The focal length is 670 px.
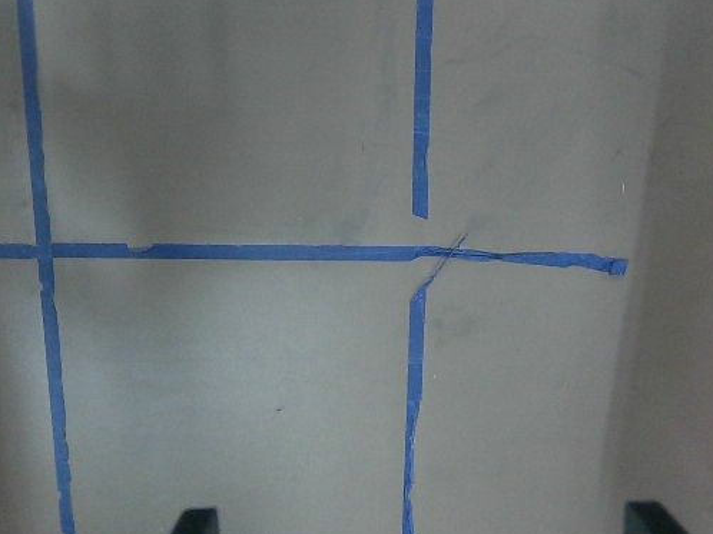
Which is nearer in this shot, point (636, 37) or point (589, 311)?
point (636, 37)

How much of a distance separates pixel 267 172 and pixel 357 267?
83 millimetres

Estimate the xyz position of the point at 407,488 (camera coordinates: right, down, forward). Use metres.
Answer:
(0.035, 0.154, 0.458)

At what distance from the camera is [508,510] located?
18.10 inches

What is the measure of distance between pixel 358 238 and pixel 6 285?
0.23 meters

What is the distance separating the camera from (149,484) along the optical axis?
1.515ft

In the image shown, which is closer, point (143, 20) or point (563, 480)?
point (143, 20)

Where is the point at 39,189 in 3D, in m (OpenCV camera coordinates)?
(-0.201, -0.049, 0.425)

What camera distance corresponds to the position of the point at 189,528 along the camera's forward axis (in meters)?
0.13

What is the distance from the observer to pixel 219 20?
0.40 meters

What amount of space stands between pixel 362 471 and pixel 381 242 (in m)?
0.16

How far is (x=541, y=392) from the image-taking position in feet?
1.46

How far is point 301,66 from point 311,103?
0.02 metres

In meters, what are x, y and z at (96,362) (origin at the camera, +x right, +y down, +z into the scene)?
(-0.174, 0.064, 0.446)

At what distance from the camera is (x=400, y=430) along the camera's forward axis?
0.45 m

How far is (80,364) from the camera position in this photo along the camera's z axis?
1.464 feet

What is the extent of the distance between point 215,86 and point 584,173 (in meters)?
0.23

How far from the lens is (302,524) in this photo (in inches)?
18.31

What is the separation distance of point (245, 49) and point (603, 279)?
0.27 metres

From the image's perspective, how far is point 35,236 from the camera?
1.412 feet
